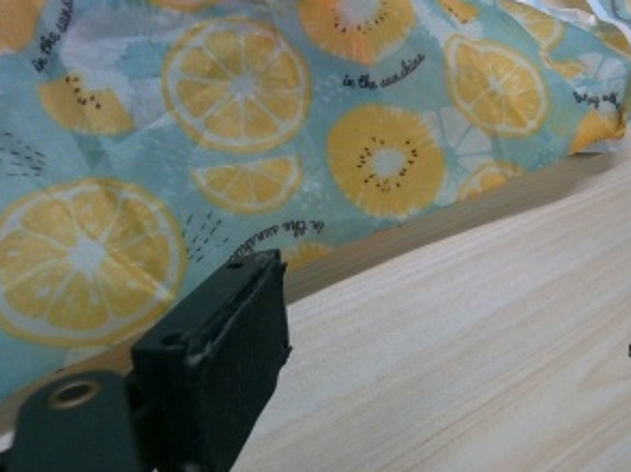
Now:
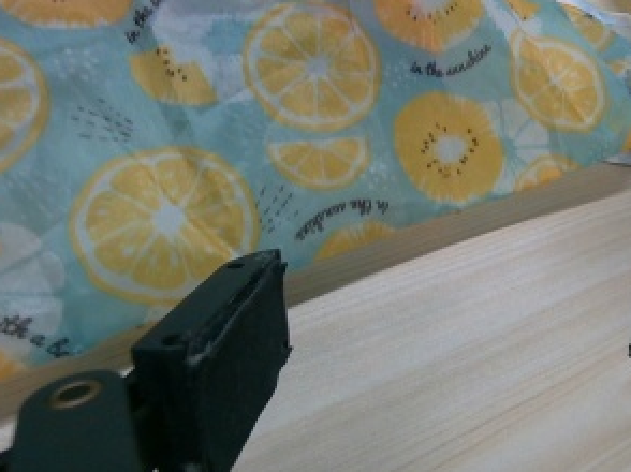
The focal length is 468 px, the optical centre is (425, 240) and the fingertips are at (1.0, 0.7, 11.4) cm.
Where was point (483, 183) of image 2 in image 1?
[425, 194]
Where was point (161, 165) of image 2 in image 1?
[77, 198]
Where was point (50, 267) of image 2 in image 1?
out of view
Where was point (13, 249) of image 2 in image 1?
out of view
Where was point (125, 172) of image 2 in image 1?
[37, 209]
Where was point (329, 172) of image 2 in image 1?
[259, 195]
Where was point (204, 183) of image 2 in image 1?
[125, 215]
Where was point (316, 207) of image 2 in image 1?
[247, 231]
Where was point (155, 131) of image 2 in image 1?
[70, 163]
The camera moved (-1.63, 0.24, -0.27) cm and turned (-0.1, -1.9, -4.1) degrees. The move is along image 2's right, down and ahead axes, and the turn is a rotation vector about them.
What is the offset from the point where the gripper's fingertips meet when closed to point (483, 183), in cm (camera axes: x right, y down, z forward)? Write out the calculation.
Same point in image 1: (425, 194)
Lens distortion: small
With the camera's turn undone = (425, 194) rotated by (0.1, 1.9, 4.1) degrees = (444, 194)
Disparity in x = 444 − 483 = -39 px
Pixels from centre = 444 − 425 = 19 px
Depth = (focal length × move right − pixels from centre × move ahead) ÷ disparity = (468 × (-1.63) − 19 × (-0.27)) ÷ (-39) = (-762.84 − (-5.13)) ÷ (-39) = -757.71 ÷ (-39) = 19.4 cm
Right of the camera = (x − centre x) × depth ÷ focal length = (483 − 425) × 19.4 ÷ 468 = 2.4 cm
Down from the camera = (y − centre y) × depth ÷ focal length = (183 − 240) × 19.4 ÷ 468 = -2.4 cm
Offset = (right, down, depth) − fingertips = (2.4, -2.4, 19.4) − (1.0, 0.7, 11.4) = (1.4, -3.1, 8.0) cm
Between the fingers? no
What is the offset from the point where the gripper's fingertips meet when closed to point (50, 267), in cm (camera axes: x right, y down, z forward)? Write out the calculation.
Same point in image 1: out of view, so can't triangulate
Depth ≈ 14.7 cm
Right of the camera = (x − centre x) × depth ÷ focal length = (50 − 425) × 14.7 ÷ 468 = -11.8 cm
Down from the camera = (y − centre y) × depth ÷ focal length = (267 − 240) × 14.7 ÷ 468 = 0.8 cm
Offset = (right, down, depth) − fingertips = (-11.8, 0.8, 14.7) − (1.0, 0.7, 11.4) = (-12.8, 0.1, 3.3) cm
Between the fingers? no
